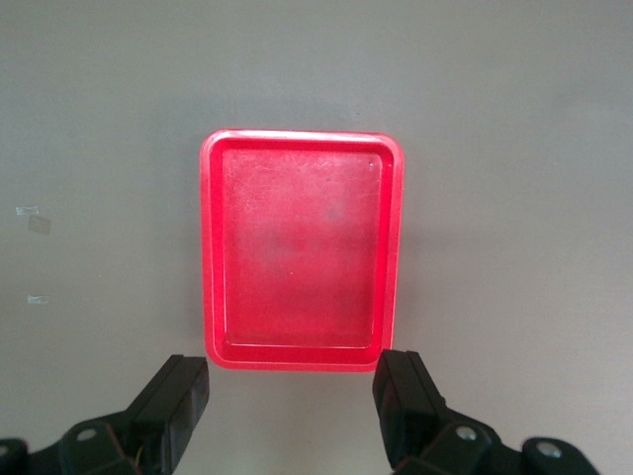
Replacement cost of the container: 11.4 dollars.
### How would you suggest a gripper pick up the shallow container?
Grip it gently by its rim.

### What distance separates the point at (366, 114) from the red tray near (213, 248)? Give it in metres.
0.274 metres.

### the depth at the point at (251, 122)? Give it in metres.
0.513 metres.

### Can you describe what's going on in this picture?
A shallow red plastic tray sits empty on a plain grey surface. Two black gripper fingers reach in from the bottom edge, one on each side. A few small bits of tape are stuck to the surface on the left.

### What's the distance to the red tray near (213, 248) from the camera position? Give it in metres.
0.519 metres.

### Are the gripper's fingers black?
Yes, they are black.

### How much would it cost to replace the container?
11.4 dollars

